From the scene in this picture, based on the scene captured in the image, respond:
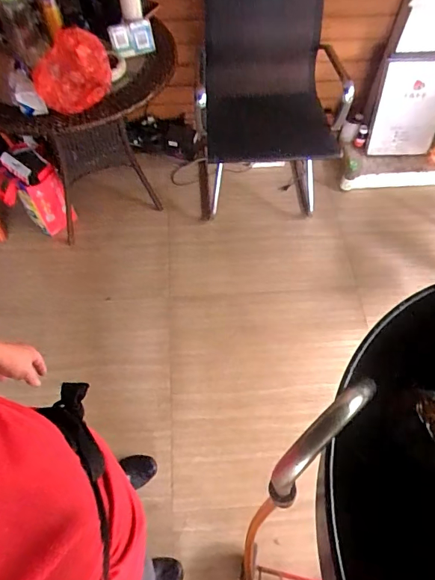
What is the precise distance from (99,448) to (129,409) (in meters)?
1.046

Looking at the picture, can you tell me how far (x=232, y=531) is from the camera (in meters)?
1.347

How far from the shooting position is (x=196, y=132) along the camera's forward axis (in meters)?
1.944

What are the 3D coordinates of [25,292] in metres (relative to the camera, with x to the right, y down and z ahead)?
(-0.798, 0.011, 1.733)

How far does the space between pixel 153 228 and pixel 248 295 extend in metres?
0.520

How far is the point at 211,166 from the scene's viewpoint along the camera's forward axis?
1917mm

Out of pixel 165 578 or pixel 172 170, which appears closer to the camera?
pixel 165 578

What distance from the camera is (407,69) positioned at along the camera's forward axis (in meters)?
1.828

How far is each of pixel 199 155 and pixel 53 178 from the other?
0.693m

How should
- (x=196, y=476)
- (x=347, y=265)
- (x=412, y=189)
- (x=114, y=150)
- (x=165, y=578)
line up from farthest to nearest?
(x=412, y=189), (x=347, y=265), (x=114, y=150), (x=196, y=476), (x=165, y=578)

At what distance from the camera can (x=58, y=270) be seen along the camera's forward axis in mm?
1780

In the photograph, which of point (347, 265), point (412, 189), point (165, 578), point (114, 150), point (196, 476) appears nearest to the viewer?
point (165, 578)

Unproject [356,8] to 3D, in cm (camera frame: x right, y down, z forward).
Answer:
(55.8, -112.7, 167.5)

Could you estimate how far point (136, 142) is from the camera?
6.757ft

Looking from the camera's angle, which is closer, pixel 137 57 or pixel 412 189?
pixel 137 57

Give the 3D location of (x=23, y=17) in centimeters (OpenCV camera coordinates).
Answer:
(-58.5, -82.1, 126.1)

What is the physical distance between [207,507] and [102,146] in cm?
136.4

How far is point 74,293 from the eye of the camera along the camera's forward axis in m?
1.745

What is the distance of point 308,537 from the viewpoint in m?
1.328

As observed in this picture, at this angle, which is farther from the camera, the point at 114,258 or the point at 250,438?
the point at 114,258

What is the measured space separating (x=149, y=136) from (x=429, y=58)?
1.314 m

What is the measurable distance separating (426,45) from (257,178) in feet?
3.083

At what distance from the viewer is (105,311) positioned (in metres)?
1.720
